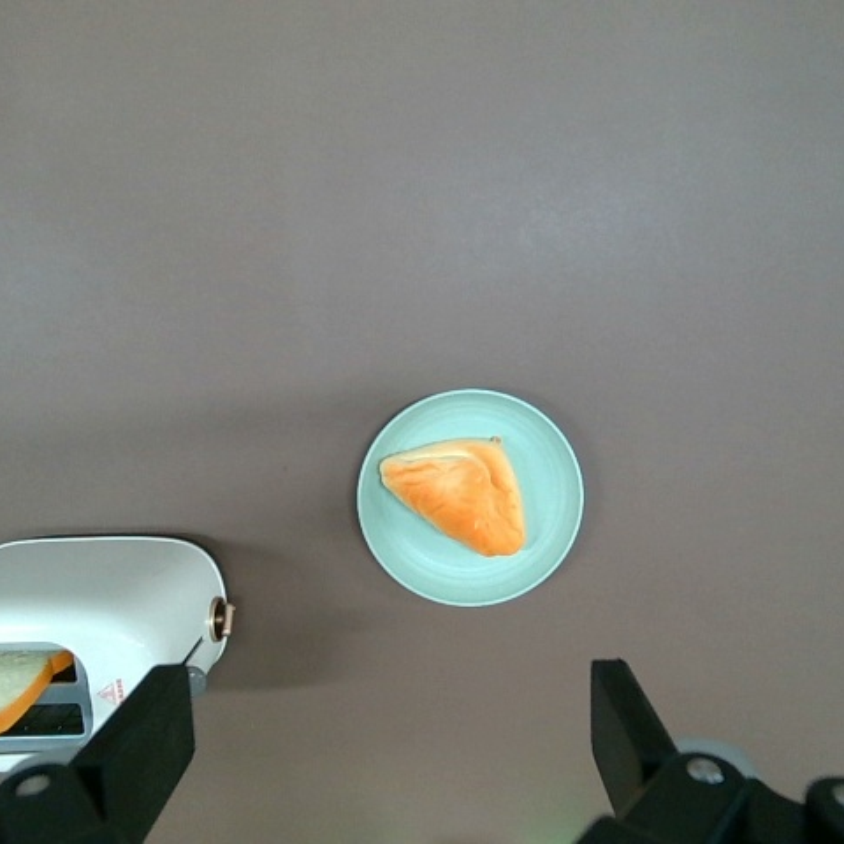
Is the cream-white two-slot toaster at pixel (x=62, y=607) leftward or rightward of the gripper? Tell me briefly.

The answer is left.

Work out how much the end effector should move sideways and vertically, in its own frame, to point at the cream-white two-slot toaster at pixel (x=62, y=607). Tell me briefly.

You'd move 265 mm left and 121 mm down.

